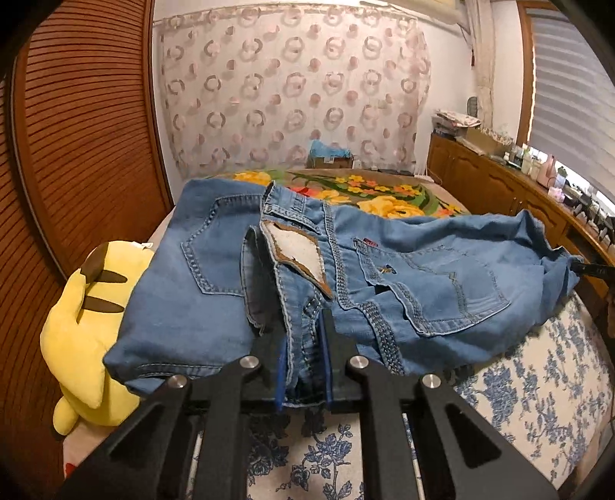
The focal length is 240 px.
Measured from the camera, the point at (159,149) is 86.3 cm away.
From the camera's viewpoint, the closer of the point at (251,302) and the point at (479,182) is the point at (251,302).
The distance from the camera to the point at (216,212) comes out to 26.0 cm.
